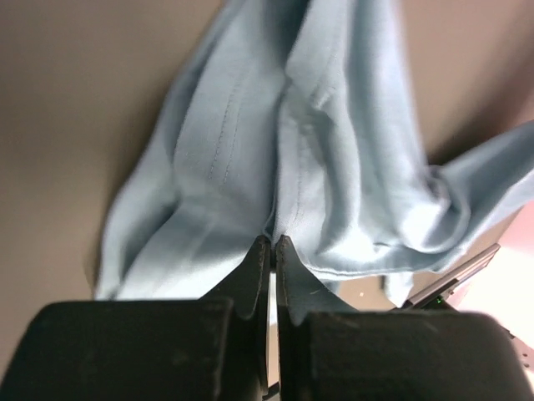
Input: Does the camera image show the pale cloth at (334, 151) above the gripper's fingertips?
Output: Yes
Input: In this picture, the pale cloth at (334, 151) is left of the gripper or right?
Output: Right
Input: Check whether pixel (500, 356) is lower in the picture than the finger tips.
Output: Yes
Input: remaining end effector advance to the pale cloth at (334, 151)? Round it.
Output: Approx. 6 centimeters
